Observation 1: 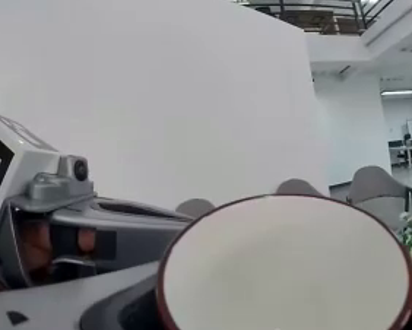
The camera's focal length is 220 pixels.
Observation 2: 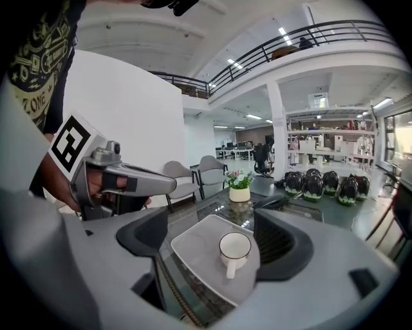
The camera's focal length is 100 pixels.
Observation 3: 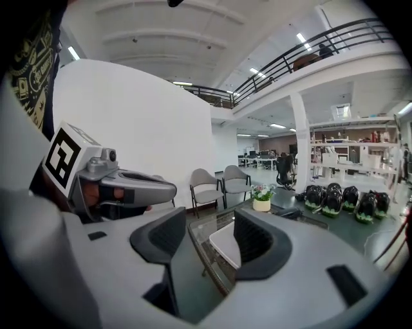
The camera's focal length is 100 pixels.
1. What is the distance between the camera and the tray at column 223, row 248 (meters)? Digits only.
0.34
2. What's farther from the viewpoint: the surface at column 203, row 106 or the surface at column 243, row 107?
surface at column 243, row 107
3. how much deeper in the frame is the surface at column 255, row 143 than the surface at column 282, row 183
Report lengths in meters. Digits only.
3.85
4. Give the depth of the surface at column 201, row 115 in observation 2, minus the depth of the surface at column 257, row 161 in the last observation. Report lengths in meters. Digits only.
-1.62
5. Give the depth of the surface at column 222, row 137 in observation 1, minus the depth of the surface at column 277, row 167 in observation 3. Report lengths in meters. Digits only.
-0.95
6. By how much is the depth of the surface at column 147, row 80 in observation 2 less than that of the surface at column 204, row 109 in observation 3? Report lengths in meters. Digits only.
0.61
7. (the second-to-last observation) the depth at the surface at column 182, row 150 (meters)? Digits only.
1.61
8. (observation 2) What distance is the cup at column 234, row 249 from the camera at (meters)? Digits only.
0.18
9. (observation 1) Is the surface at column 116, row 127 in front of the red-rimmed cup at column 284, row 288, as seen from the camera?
no
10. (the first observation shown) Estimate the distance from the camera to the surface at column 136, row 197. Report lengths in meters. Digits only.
1.59
